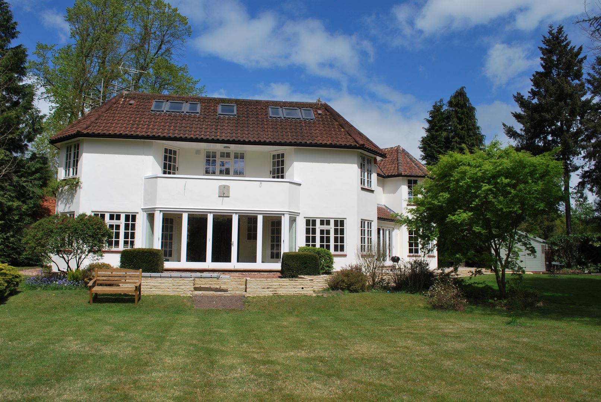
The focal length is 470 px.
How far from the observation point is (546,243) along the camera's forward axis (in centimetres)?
3419

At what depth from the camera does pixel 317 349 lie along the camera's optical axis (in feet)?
30.0

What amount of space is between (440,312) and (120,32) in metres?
32.5

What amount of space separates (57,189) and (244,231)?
9.44 meters

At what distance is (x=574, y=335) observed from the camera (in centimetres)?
1073

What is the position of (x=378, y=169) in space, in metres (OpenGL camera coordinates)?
(5.00, 2.03, -30.20)

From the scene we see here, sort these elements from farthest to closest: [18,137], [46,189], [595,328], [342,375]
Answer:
[46,189] > [18,137] > [595,328] > [342,375]

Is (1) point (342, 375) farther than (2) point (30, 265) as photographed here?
No

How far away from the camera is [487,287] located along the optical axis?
1961 centimetres

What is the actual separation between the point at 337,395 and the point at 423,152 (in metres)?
39.6

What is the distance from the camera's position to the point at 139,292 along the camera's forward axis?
14992 mm

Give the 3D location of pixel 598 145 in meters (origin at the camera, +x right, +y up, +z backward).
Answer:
(19.16, 3.58, -30.39)

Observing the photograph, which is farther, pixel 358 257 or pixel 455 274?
pixel 358 257

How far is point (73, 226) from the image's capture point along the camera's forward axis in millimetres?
16641

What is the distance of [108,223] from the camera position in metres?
21.5

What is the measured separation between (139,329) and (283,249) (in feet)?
38.4

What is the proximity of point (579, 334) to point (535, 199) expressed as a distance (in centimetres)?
568

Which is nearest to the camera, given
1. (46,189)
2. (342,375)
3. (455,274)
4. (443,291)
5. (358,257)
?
(342,375)

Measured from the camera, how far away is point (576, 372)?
25.0 feet

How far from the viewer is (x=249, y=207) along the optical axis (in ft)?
71.4

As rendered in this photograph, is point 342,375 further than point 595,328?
No

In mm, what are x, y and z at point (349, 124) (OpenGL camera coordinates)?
(2726, 4297, -26406)

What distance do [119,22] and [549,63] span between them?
33.5 meters
